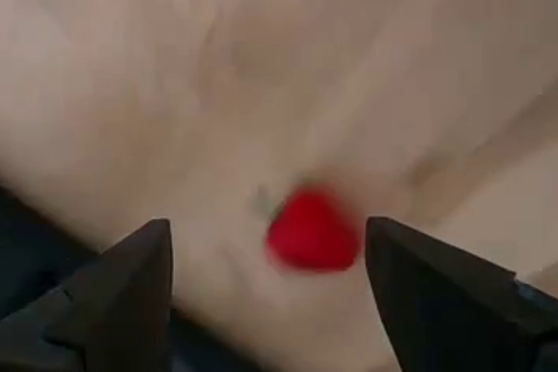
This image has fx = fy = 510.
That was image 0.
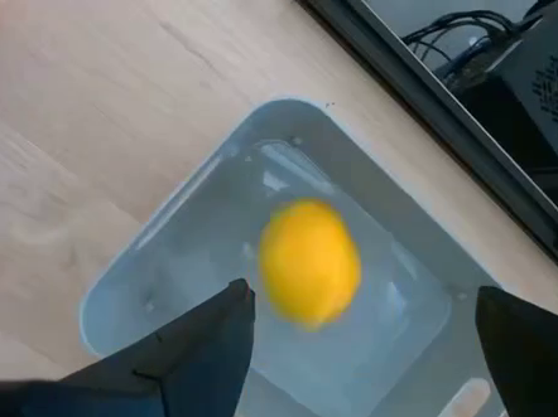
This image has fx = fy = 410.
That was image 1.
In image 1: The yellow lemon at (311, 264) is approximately 51 mm in width.
